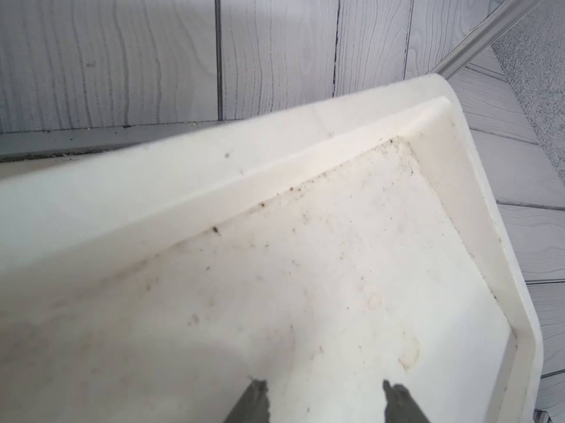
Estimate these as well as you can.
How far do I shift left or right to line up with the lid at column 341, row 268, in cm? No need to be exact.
right by 1 centimetre
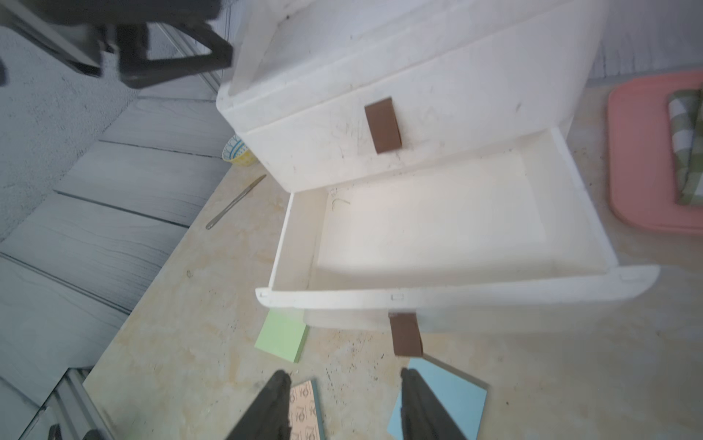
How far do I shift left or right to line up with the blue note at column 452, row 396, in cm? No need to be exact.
right by 10 centimetres
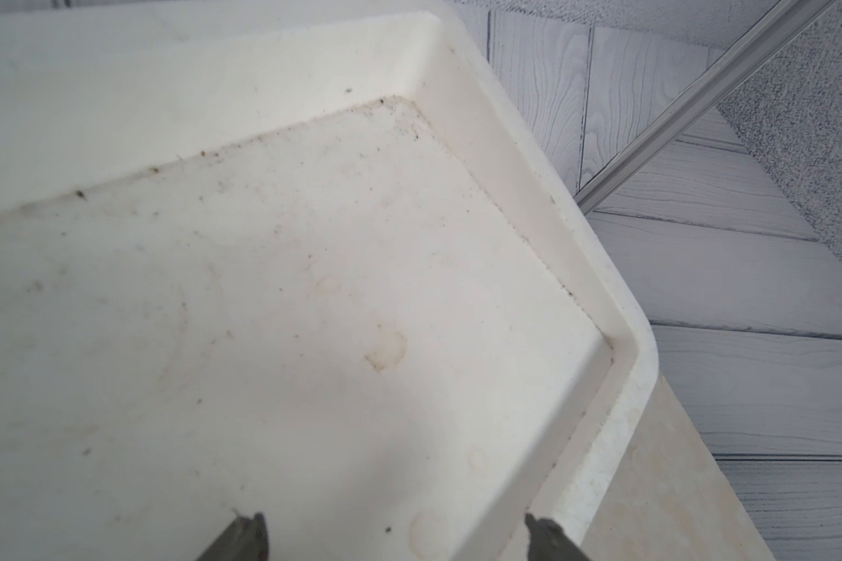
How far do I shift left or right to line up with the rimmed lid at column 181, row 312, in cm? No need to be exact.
left by 6 centimetres
